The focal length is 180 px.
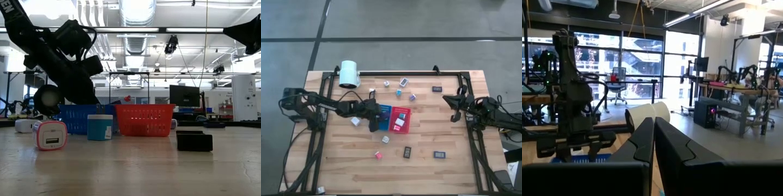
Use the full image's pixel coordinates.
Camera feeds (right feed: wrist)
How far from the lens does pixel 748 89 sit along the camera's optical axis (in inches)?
123.63

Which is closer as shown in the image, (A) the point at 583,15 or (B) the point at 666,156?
(B) the point at 666,156

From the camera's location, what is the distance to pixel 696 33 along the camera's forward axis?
506.2cm

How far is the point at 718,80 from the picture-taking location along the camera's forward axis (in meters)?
3.851

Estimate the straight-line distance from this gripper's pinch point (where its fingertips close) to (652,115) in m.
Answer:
0.541

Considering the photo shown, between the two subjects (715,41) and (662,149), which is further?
(715,41)

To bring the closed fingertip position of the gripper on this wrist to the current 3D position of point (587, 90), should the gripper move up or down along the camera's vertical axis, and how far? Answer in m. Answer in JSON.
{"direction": "up", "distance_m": 0.035}

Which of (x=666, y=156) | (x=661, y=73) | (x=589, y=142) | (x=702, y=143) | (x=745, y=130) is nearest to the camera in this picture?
(x=666, y=156)

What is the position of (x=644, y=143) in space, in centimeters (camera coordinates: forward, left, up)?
(7.2, 0.4, -1.8)

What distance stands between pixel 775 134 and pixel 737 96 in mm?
908

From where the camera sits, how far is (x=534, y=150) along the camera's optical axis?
57.9 cm

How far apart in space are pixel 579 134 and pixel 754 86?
3.453 meters

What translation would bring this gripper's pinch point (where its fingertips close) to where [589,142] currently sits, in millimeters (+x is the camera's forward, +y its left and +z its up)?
(327, 161, -94)

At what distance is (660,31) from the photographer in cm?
477.3

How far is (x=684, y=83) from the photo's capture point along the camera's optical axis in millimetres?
4978

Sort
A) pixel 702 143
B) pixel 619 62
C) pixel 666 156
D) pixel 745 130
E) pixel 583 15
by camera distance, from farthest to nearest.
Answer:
pixel 619 62 > pixel 583 15 > pixel 745 130 > pixel 702 143 > pixel 666 156

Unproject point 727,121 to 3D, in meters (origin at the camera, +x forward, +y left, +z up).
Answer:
(3.596, -1.470, -0.464)

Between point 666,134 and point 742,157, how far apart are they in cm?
267.7

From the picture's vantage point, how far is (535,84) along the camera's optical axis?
2025 millimetres

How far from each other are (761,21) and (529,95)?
194.34 inches

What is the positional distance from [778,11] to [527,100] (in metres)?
5.299

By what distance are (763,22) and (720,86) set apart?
2.187 m

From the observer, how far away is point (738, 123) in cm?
351.0

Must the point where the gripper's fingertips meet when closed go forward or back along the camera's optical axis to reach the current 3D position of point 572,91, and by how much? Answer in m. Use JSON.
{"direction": "forward", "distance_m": 0.289}

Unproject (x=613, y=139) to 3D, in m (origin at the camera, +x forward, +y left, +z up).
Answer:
(0.472, 0.106, -0.112)

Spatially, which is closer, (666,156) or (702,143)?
(666,156)

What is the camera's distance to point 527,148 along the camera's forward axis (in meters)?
0.588
